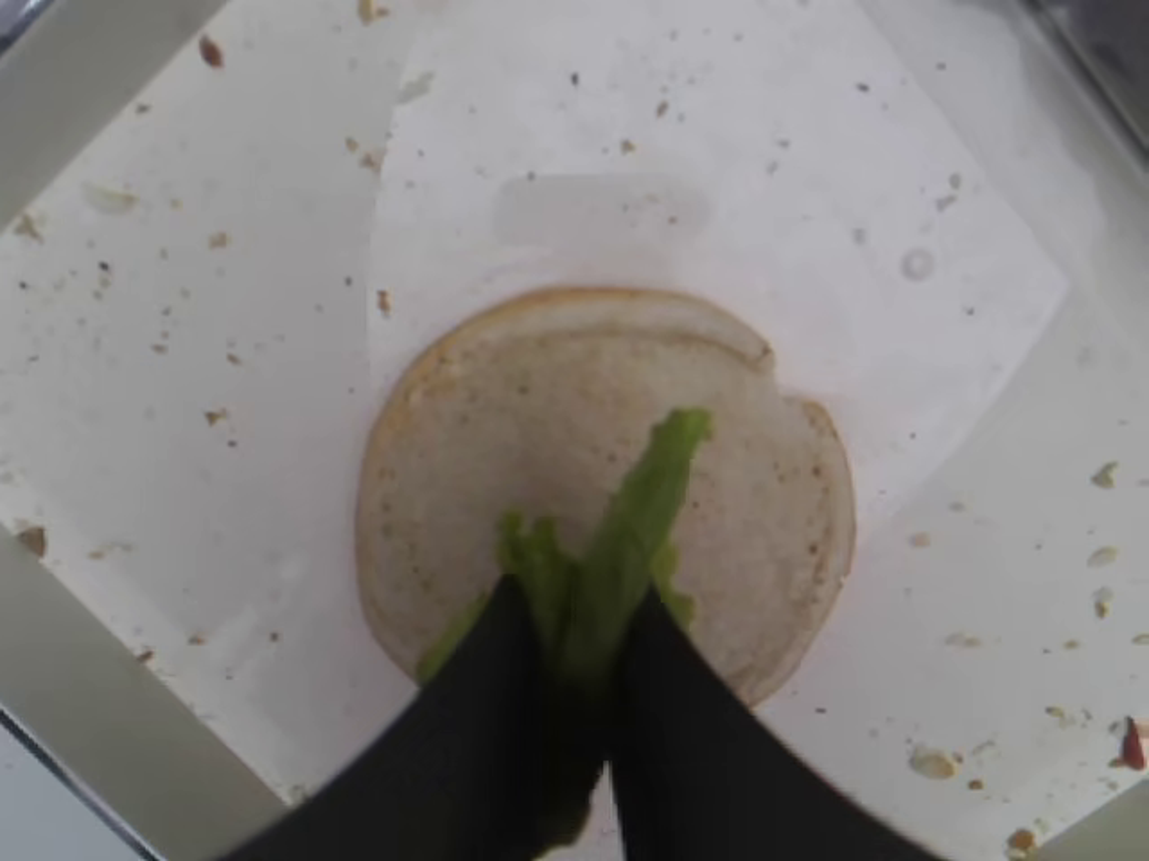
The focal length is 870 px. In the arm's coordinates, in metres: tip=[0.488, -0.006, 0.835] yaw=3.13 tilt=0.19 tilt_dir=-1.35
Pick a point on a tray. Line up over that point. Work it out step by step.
Tray: at (160, 323)
Where the gripper would land: (587, 533)
Offset right in the image: about -0.082 m
Offset up in the image: about 0.037 m
Image right, in the arm's axes = (cos(yaw), sin(yaw)) = (cos(3.13), sin(3.13)) = (-1.000, 0.012)
Image up, in the arm's axes = (-sin(yaw), cos(yaw)) = (-0.012, -1.000)
Move = offset right * image right + offset up * image up = -0.082 * (-1.000, 0.012) + 0.037 * (-0.012, -1.000) = (0.082, -0.038) m
Goal = tip + move = (0.488, -0.006) + (0.082, -0.038) = (0.570, -0.044) m
Distance to move = sqrt(0.082^2 + (-0.038)^2) = 0.090 m
Lined up already (within 0.02 m)? 0.090 >= 0.02, so no
